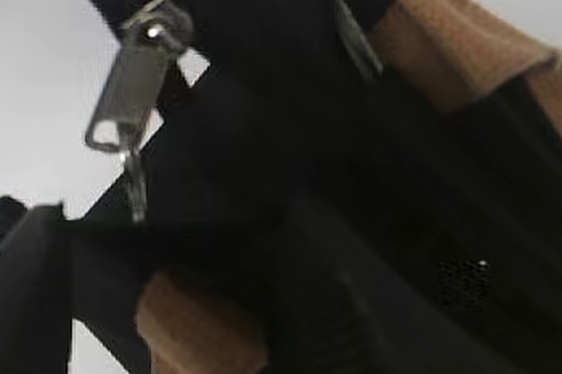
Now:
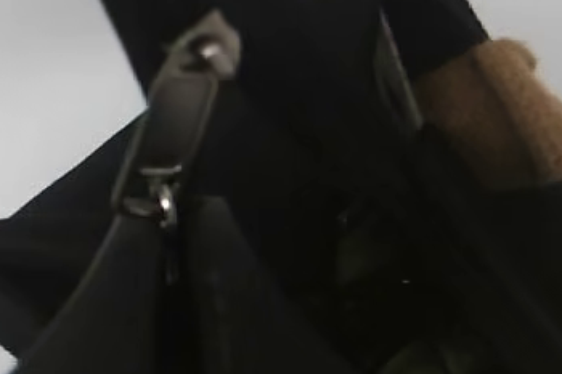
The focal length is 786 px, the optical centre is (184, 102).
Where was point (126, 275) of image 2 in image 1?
on the gripper
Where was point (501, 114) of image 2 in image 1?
[432, 48]
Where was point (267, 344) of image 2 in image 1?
on the gripper
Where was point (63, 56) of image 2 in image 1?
[88, 81]
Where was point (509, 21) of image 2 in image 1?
out of view
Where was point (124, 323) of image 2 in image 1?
on the gripper
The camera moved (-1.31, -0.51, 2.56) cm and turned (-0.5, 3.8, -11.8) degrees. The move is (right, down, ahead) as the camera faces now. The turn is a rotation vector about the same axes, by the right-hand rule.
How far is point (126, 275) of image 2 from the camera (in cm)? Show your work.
Match in image 1: it moves with the camera, so can't triangulate
Depth by eye ≈ 9.4 cm
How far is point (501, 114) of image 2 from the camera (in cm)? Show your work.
Match in image 1: (432, 48)
Lens distortion: small
Corrected for the turn = (432, 48) rotated by (0.5, -3.8, 11.8) degrees = (383, 88)
Parallax in x = 383 − 501 = -118 px
Pixels from centre = 383 − 184 = 199 px
Depth = (focal length × move right − pixels from centre × move ahead) / parallax = (786 × (-1.31) − 199 × 2.56) / (-118) = (-1029.66 − 509.44) / (-118) = -1539.1 / (-118) = 13.0 cm
